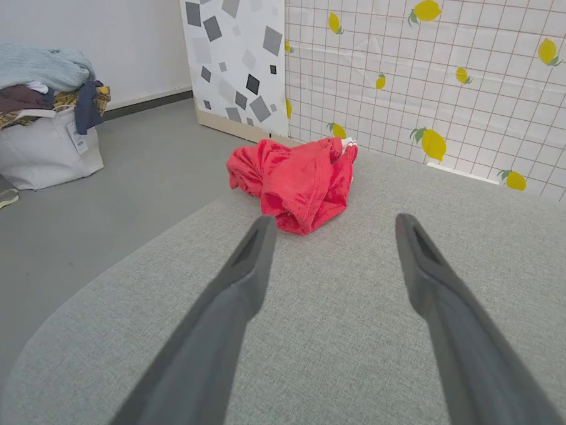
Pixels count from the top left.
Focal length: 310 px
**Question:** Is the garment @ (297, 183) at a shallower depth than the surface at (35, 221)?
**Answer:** Yes.

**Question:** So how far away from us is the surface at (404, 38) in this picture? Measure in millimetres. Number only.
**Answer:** 832

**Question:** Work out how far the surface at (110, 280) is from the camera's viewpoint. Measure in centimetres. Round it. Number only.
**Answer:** 31

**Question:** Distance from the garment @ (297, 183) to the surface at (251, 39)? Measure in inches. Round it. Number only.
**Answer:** 41

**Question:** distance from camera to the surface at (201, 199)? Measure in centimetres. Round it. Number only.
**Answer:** 109

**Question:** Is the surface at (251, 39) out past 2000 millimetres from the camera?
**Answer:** No.

